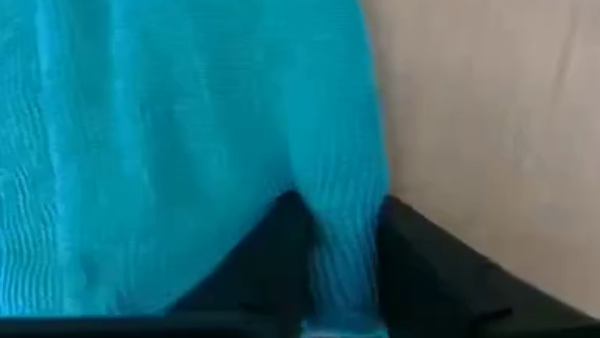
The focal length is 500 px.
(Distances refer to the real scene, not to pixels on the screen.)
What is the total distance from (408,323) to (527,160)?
3.6 centimetres

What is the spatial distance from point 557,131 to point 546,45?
15 mm

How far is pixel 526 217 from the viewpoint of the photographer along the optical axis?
0.091 m

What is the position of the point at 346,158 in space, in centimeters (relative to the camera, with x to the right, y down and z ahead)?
(0.9, -0.2, 10.1)

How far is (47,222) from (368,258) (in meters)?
0.076

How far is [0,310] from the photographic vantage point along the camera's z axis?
0.122 m

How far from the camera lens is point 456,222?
0.310ft

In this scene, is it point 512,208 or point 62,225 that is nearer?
point 512,208

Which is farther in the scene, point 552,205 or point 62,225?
point 62,225

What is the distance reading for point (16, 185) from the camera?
11.9 centimetres

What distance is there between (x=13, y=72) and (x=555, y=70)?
0.118 meters

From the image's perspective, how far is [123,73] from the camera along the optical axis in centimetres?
11.2

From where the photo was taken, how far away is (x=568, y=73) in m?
0.087

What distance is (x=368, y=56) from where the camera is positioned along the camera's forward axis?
99 millimetres

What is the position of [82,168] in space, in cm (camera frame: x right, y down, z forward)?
(-5.1, 0.0, 11.6)

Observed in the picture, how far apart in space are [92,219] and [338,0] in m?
0.074

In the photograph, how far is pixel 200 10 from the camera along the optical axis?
10.8cm

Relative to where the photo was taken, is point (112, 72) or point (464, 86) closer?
point (464, 86)

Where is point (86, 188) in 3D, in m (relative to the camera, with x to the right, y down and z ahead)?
(-0.050, 0.004, 0.116)

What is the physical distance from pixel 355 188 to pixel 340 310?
0.024 metres

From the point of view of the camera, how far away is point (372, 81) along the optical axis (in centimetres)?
9.9
